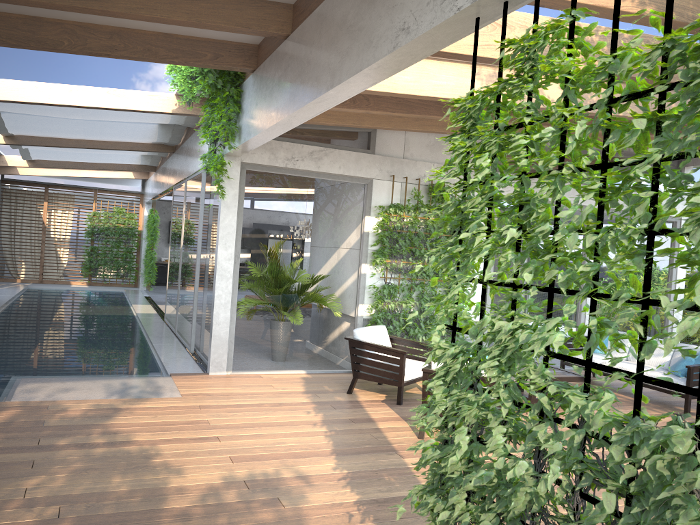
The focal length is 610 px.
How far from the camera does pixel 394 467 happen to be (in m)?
4.68

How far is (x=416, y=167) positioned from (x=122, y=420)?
5066 mm

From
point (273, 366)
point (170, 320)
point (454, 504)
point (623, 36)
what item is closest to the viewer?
point (454, 504)

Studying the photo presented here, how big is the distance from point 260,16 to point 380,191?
3.66m

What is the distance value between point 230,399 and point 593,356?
5230 mm

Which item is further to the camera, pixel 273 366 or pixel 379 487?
pixel 273 366

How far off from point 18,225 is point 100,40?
1514cm

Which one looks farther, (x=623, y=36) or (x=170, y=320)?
(x=170, y=320)

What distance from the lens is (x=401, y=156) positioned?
8.40m

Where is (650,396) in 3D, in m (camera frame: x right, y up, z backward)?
(4.00, -1.79, -8.08)

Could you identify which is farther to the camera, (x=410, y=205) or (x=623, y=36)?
(x=410, y=205)

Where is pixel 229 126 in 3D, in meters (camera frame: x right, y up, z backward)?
(-1.31, 1.48, -6.59)

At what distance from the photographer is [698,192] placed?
1651 mm

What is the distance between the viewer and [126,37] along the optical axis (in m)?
5.69

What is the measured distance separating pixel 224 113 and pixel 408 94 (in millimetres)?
2170

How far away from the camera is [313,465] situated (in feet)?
15.1

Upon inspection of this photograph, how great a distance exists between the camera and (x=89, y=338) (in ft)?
32.6

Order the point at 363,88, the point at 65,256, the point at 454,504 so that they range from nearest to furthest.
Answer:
the point at 454,504 < the point at 363,88 < the point at 65,256

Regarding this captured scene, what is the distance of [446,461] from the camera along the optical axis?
2.48m

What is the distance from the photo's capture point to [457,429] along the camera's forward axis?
243 cm

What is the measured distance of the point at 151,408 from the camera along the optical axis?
19.1 feet

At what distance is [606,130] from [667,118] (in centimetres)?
22

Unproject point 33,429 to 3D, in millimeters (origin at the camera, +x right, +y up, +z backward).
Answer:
(-2581, -1364, -4949)
